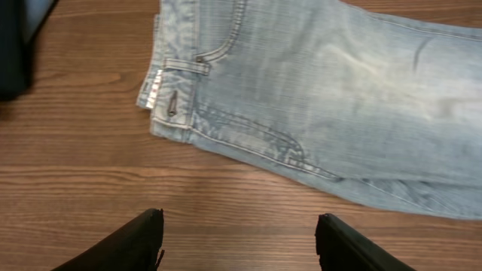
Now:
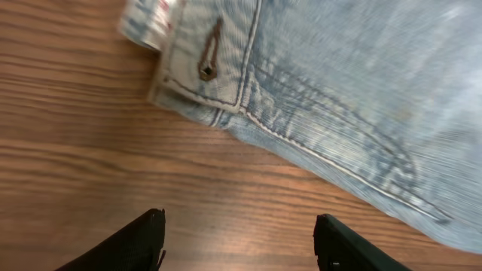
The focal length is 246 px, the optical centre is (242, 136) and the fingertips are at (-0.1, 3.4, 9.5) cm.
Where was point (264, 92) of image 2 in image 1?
[202, 119]
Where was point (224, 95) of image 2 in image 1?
[179, 121]
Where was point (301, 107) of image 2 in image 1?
[224, 123]
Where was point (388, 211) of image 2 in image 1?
[298, 179]
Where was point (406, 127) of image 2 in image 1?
[287, 124]
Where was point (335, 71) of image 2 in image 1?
[240, 104]
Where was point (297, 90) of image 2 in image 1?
[221, 116]
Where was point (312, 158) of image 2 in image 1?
[238, 150]
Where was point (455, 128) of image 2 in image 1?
[318, 121]
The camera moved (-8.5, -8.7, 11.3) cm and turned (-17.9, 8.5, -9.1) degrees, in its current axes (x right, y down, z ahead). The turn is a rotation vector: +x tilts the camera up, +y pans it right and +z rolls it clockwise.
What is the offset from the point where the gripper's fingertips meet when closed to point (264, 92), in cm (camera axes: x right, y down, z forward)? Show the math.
Same point in image 1: (202, 119)
Lens distortion: small
Without the rotation = (202, 119) rotated by (17.9, -8.5, 9.1) degrees = (169, 25)
Parallax in x = 169 − 264 = -95 px
Pixels from centre = 169 − 242 = -73 px
Depth = (focal length × move right − pixels from centre × move ahead) ÷ parallax = (246 × (-8.5) − (-73) × 11.3) ÷ (-95) = (-2091 − (-824.9)) ÷ (-95) = -1266.1 ÷ (-95) = 13.3 cm
Right of the camera = (x − centre x) × depth ÷ focal length = (264 − 242) × 13.3 ÷ 246 = 1.2 cm
Down from the camera = (y − centre y) × depth ÷ focal length = (92 − 136) × 13.3 ÷ 246 = -2.4 cm
From the fingertips = (right, down, depth) − fingertips = (1.2, -2.4, 13.3) − (-0.1, 3.4, 9.5) = (1.3, -5.8, 3.8) cm
Between the fingers? no
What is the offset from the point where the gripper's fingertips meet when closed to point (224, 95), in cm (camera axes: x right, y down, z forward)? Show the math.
Same point in image 1: (179, 121)
Lens distortion: small
Without the rotation = (179, 121) rotated by (17.9, -8.5, 9.1) degrees = (141, 22)
Parallax in x = 141 − 224 = -83 px
Pixels from centre = 141 − 242 = -101 px
Depth = (focal length × move right − pixels from centre × move ahead) ÷ parallax = (246 × (-8.5) − (-101) × 11.3) ÷ (-83) = (-2091 − (-1141.3)) ÷ (-83) = -949.7 ÷ (-83) = 11.4 cm
Right of the camera = (x − centre x) × depth ÷ focal length = (224 − 242) × 11.4 ÷ 246 = -0.8 cm
Down from the camera = (y − centre y) × depth ÷ focal length = (95 − 136) × 11.4 ÷ 246 = -1.9 cm
From the fingertips = (right, down, depth) − fingertips = (-0.8, -1.9, 11.4) − (-0.1, 3.4, 9.5) = (-0.7, -5.3, 1.9) cm
Between the fingers? no
